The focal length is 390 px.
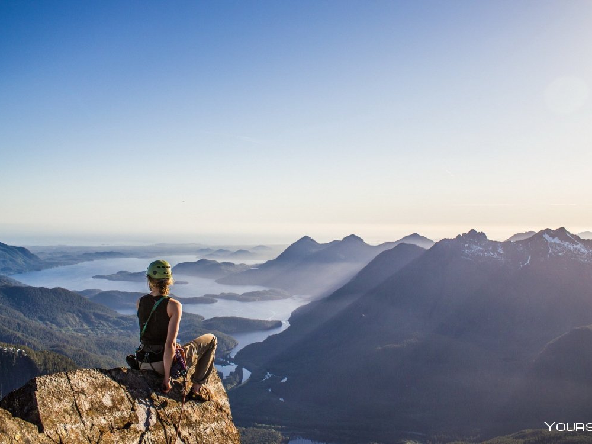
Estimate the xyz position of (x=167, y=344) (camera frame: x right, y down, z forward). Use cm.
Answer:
(-322, 306, 965)

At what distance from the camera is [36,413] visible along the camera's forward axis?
24.9 feet

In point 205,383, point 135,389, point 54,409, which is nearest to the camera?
point 54,409

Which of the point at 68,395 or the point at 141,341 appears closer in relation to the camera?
the point at 68,395

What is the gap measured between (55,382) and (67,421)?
3.03 feet

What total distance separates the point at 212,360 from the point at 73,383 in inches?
152

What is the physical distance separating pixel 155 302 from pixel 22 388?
3196 millimetres

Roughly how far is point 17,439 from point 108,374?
2.60 m

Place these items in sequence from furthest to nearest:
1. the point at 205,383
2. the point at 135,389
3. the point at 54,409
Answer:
the point at 205,383
the point at 135,389
the point at 54,409

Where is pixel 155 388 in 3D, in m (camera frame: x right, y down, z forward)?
(-3.67, 4.35, 10.08)

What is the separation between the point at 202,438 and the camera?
1017 centimetres

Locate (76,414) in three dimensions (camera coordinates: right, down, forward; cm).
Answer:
(-472, 413, 823)

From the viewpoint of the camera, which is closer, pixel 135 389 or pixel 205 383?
pixel 135 389

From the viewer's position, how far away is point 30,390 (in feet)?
26.1

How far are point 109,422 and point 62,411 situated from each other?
103cm

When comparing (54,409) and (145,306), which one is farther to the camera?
(145,306)

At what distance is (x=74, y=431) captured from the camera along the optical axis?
793 cm

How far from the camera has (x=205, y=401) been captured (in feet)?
36.3

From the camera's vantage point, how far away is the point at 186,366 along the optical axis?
33.8 feet

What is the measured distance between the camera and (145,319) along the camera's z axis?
33.0ft

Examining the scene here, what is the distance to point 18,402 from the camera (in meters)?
7.75

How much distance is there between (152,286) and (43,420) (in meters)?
3.51

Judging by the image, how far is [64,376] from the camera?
8.74 meters
